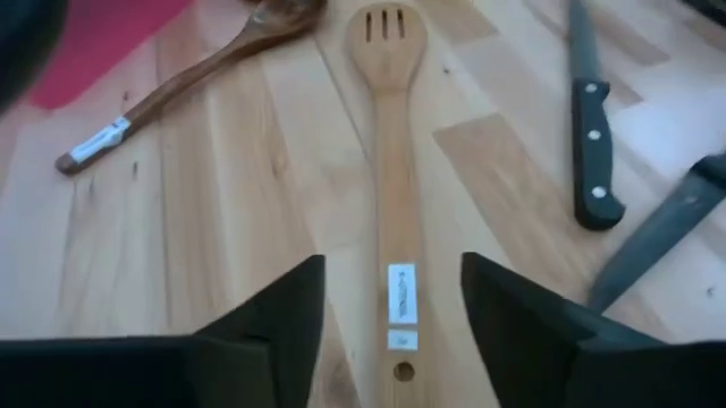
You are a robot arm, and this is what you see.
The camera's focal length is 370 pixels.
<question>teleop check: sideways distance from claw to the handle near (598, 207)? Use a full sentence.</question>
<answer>To line the gripper up with the handle near (598, 207), it needs to move 10.3 centimetres right.</answer>
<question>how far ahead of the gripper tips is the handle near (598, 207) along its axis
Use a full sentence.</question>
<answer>The forward distance from the fingertips along the approach axis to the handle near (598, 207) is 7.0 centimetres.</answer>
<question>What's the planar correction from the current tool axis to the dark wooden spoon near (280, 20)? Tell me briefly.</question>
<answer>Move the gripper 7.6 centimetres left and 9.4 centimetres up.</answer>
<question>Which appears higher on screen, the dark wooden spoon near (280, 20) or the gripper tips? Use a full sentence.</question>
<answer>In the picture, the dark wooden spoon near (280, 20) appears higher than the gripper tips.</answer>
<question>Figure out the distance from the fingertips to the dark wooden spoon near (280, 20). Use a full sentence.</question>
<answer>From the fingertips, the distance to the dark wooden spoon near (280, 20) comes to 24.7 centimetres.</answer>
